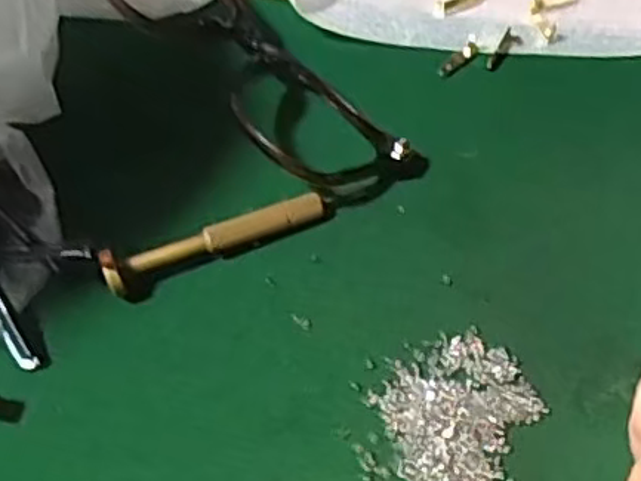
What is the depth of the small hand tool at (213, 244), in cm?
27.5
